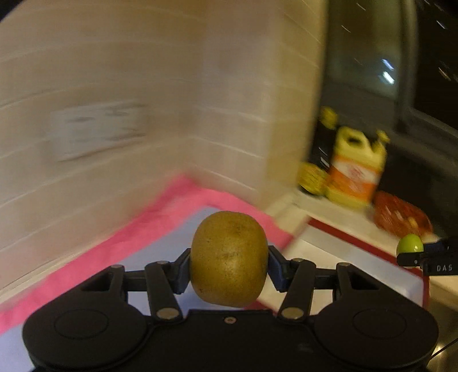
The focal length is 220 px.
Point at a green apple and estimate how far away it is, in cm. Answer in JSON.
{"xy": [411, 243], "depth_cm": 20.0}
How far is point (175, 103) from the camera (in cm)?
41.0
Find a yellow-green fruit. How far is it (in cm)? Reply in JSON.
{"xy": [229, 251], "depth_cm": 11.9}
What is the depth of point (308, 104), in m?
0.473
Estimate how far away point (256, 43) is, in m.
0.321
